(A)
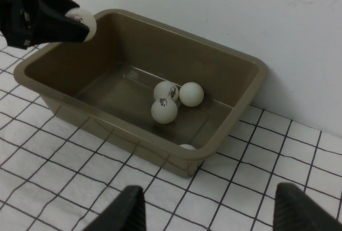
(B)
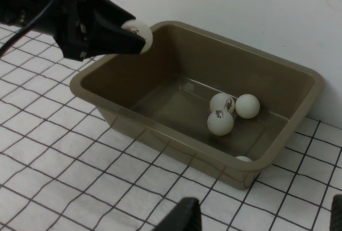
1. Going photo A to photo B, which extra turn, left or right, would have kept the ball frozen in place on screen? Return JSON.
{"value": "right"}
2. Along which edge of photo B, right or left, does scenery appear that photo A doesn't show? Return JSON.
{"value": "left"}
